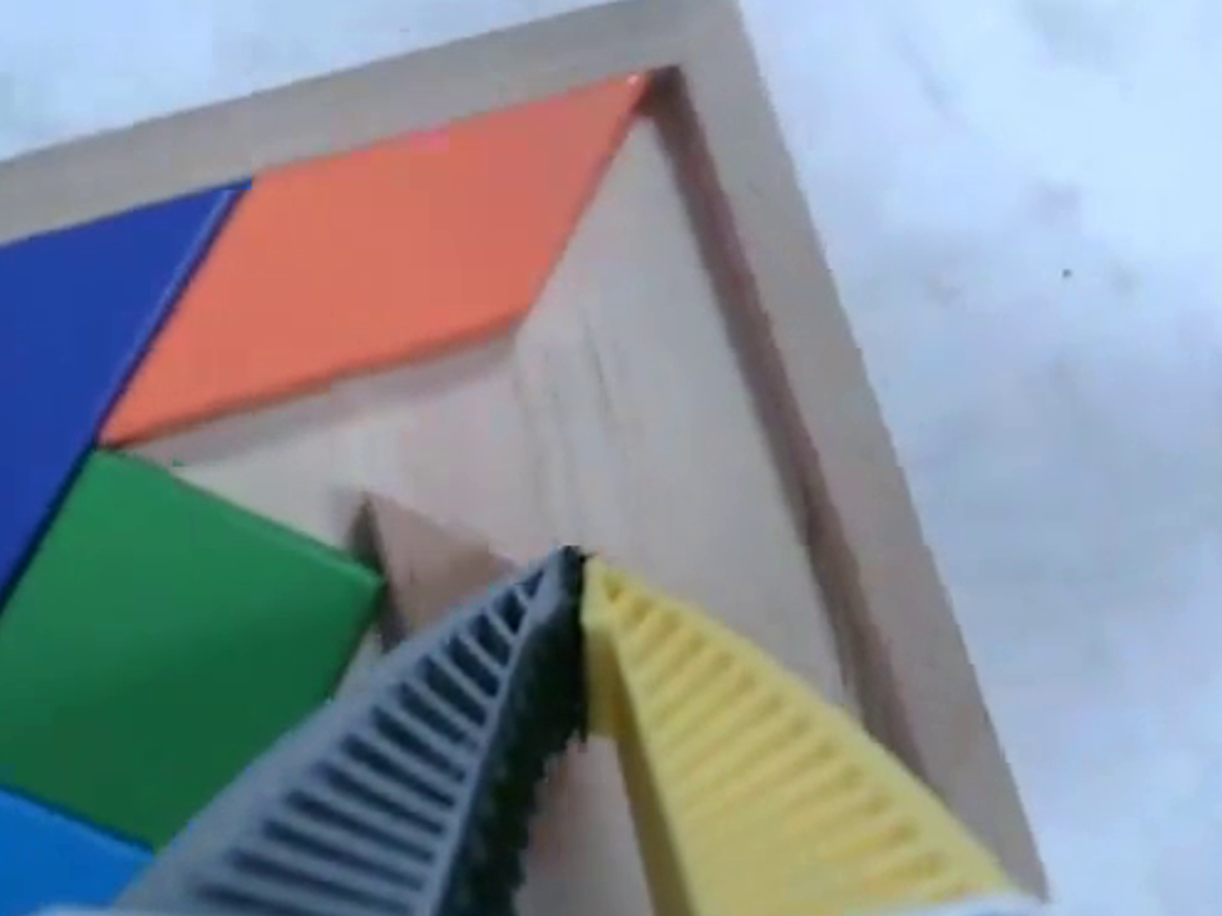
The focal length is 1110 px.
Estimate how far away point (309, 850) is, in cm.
8.3
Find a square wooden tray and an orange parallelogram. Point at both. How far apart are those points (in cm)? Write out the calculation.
Square wooden tray: at (677, 418), depth ≈ 14.2 cm
Orange parallelogram: at (403, 250), depth ≈ 13.3 cm
Gap across the image ≈ 3.9 cm
Depth gap = 14.2 - 13.3 = 0.9 cm
Distance = √(gap across the image² + depth gap²) = √(3.9² + 0.9²) = 4.0 cm
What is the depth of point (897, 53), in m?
0.153
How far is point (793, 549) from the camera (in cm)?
14.2
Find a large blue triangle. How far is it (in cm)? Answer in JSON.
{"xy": [30, 857], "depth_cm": 12.0}
